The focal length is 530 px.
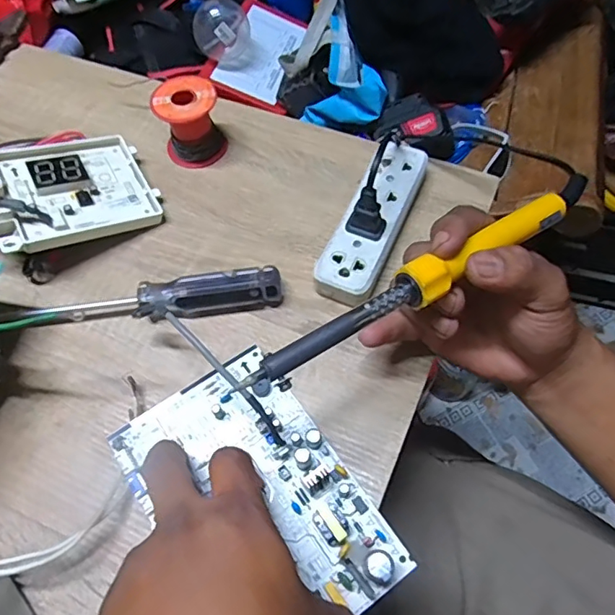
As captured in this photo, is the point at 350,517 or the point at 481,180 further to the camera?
the point at 481,180

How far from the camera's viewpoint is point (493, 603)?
0.41 meters

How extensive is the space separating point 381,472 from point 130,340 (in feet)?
0.66

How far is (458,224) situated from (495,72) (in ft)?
2.17

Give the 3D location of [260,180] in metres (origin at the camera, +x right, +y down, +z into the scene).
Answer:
(-0.040, -0.108, 0.449)

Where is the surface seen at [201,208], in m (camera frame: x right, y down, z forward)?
(-0.088, -0.082, 0.438)

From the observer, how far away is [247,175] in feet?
1.49

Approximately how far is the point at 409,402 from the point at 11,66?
20.20 inches

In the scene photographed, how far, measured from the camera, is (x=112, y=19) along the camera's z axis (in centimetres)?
100.1

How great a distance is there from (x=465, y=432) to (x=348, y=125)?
63.7 centimetres

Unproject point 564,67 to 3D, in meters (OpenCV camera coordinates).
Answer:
(0.398, -0.372, 0.815)

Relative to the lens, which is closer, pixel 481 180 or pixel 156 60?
pixel 481 180

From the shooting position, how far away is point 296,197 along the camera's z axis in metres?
0.44

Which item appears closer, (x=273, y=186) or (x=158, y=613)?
(x=158, y=613)

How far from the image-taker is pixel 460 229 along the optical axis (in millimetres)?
288

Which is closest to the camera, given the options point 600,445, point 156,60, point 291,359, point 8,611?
point 291,359

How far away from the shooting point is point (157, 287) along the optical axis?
1.246ft

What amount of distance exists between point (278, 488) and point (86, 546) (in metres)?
0.12

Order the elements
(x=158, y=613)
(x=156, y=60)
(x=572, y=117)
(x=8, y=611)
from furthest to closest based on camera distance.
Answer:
(x=156, y=60), (x=572, y=117), (x=8, y=611), (x=158, y=613)

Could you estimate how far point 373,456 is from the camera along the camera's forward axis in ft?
1.11

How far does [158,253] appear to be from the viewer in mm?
420

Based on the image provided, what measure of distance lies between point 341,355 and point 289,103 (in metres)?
0.63

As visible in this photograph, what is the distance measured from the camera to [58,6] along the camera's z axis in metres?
0.98
